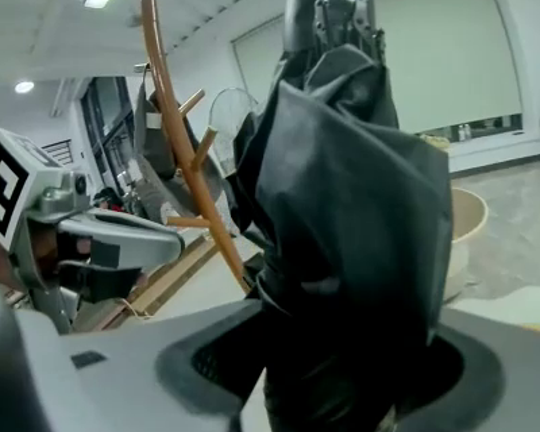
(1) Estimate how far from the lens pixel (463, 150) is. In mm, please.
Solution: About 1439 millimetres
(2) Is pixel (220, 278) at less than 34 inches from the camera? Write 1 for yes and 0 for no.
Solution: 0
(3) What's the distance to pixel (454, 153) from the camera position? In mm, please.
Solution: About 1503 millimetres
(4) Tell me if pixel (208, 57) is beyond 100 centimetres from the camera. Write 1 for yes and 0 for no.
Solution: 1
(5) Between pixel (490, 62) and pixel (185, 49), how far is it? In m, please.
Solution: About 3.988 metres
